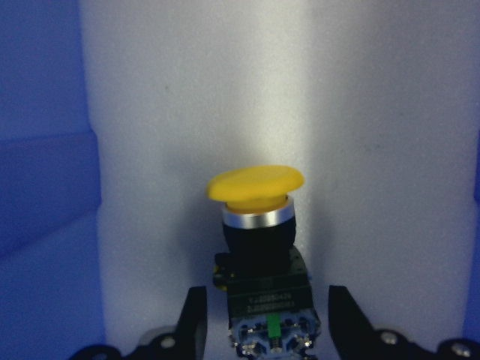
From the wrist camera's point of view, how high or low is the yellow button relative to the gripper's aim? Should be 2.2 inches up.
What lateral offset do the fingertips have to make up to be aligned with the yellow button? 0.2 inches left, more or less.
